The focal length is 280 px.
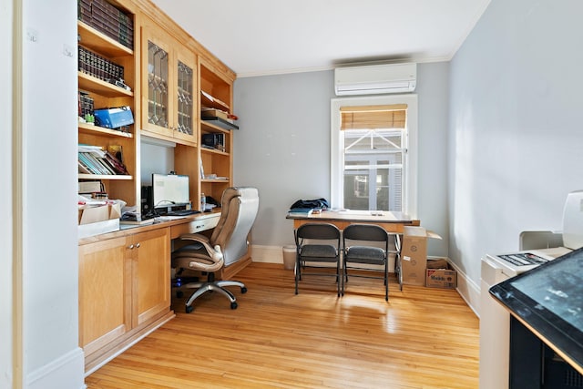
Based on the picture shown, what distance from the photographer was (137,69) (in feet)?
7.53

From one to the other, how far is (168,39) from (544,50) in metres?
2.87

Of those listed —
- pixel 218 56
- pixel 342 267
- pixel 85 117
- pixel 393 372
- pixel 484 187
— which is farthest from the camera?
pixel 218 56

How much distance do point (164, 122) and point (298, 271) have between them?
1988 millimetres

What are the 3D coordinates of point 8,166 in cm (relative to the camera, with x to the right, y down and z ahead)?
(-109, -11, 108)

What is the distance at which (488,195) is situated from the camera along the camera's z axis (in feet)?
7.38

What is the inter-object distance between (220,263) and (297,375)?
1.15 m

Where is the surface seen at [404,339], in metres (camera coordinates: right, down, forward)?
(0.82, 1.05, 2.04)

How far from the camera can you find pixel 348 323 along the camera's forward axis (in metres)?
2.28

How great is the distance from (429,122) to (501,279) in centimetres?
294

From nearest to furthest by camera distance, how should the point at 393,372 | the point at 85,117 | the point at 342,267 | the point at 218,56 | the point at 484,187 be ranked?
the point at 393,372
the point at 85,117
the point at 484,187
the point at 342,267
the point at 218,56

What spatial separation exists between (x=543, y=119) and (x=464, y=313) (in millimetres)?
1692

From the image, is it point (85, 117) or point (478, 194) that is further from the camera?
point (478, 194)

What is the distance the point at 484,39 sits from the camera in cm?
237

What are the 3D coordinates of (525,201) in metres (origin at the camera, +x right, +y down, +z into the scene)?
(1.45, 0.05, 1.74)

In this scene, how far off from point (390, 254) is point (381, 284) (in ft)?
1.60

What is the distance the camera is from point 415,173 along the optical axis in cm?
350

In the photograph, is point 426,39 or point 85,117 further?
point 426,39

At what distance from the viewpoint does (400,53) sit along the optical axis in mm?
3275

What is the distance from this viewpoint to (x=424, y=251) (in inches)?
121

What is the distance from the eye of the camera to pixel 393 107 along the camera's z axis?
140 inches

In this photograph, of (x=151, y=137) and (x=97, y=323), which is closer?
(x=97, y=323)

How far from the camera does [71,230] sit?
153 centimetres
